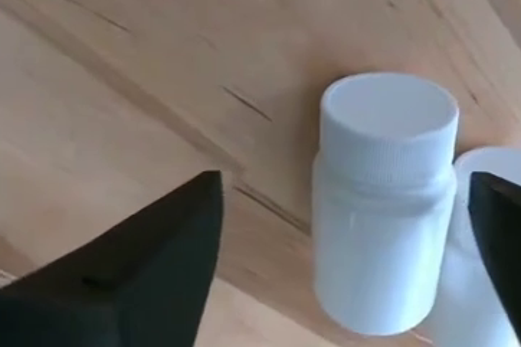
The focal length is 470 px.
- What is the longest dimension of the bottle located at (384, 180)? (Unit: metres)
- 0.077 metres
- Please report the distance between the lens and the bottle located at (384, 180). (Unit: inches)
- 4.5 inches
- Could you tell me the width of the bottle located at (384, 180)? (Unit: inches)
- 1.5 inches
